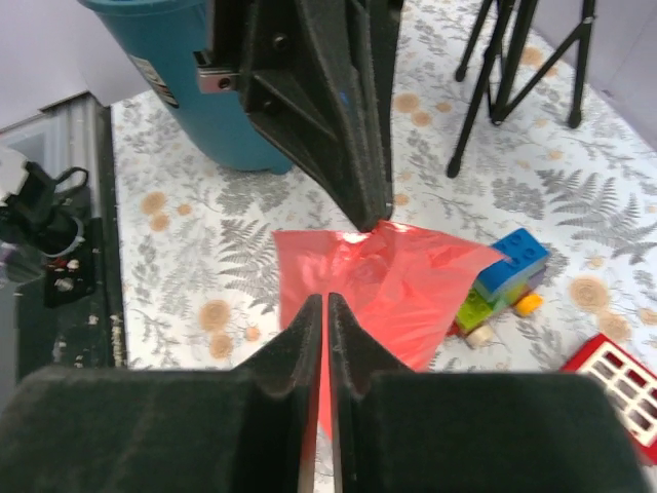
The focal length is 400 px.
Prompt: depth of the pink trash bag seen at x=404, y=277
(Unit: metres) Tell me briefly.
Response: The pink trash bag seen at x=404, y=277 sits about 0.168 m away.

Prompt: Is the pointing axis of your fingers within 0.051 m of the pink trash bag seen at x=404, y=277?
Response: Yes

